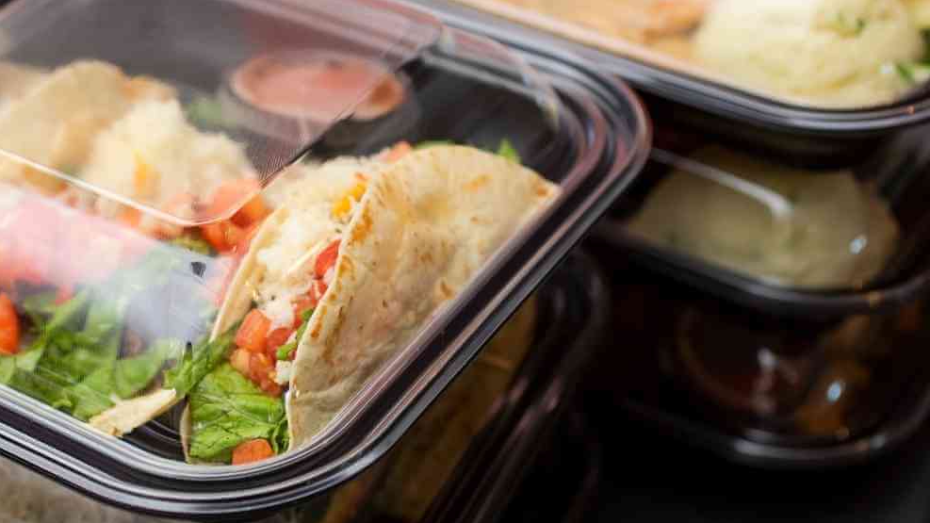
The camera sees the surface at (657, 482) at a depth of 65 cm.
Looking at the surface at (482, 503) and the surface at (759, 406), the one further back is the surface at (759, 406).
The distance of the red sauce at (318, 87) from the surface at (657, 482) is about 22 cm.
The scene depth at the flour tortilla at (392, 269) is 48 cm.
